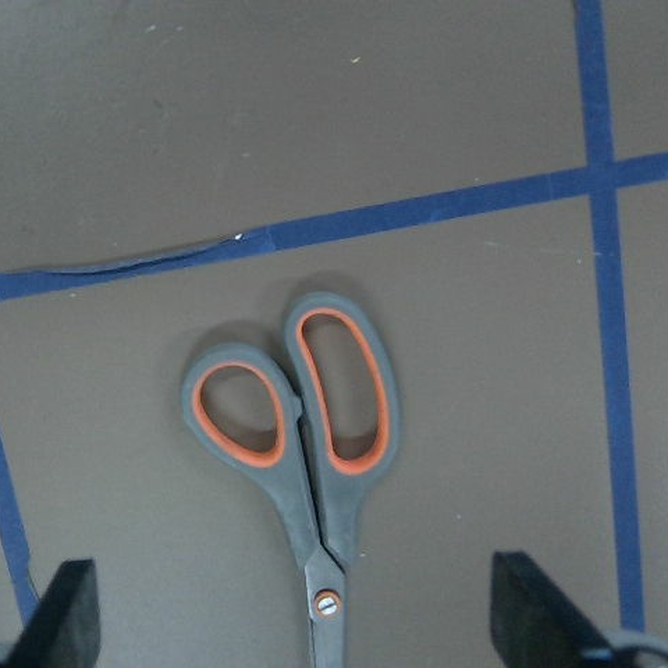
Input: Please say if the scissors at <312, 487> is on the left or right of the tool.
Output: right
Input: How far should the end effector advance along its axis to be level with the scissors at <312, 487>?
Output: 0.086 meters
